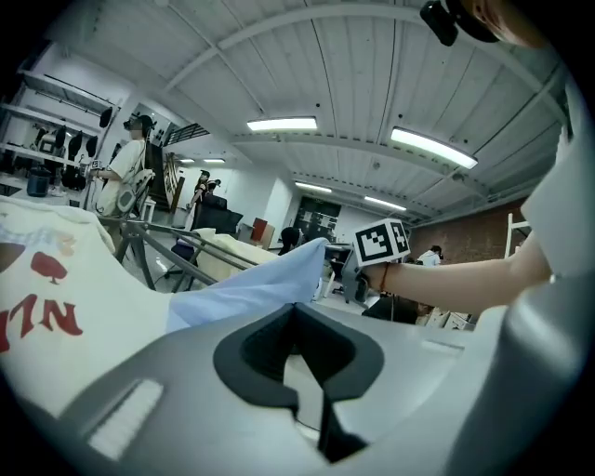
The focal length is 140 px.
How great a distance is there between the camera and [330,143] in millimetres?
2236

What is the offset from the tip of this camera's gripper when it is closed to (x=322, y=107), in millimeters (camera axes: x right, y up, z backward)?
(432, 1957, -1532)

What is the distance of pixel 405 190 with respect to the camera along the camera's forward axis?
296.5cm

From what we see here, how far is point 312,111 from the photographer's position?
1.769 m

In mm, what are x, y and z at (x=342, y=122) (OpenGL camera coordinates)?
(799, 1803, -1820)

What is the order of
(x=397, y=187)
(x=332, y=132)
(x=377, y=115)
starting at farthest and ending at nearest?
1. (x=397, y=187)
2. (x=332, y=132)
3. (x=377, y=115)

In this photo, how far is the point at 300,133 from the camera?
7.984 feet

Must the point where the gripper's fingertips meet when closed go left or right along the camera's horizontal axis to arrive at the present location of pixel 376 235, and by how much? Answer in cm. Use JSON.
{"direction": "right", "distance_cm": 13.2}

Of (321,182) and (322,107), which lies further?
(321,182)

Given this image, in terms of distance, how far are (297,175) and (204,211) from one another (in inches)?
146.20

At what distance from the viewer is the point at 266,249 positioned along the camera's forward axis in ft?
14.630

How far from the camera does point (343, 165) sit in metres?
3.173

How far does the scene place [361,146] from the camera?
205.0cm

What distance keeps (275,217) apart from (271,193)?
929 mm

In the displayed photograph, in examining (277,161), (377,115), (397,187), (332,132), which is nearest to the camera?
(377,115)

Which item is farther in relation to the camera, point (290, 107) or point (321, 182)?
point (321, 182)

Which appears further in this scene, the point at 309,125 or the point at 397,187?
the point at 397,187

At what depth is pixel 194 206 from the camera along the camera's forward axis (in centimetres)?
162.7

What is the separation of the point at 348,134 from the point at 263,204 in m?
2.901

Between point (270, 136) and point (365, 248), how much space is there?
333.3cm

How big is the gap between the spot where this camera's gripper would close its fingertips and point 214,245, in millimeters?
566

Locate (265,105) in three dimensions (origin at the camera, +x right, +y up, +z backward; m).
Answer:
(-0.463, 2.204, -1.861)

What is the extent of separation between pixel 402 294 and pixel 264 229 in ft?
12.967

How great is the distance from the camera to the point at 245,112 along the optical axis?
2131 millimetres

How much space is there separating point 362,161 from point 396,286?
329.7 cm

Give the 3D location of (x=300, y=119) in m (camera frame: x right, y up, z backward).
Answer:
(0.109, 1.551, -1.571)
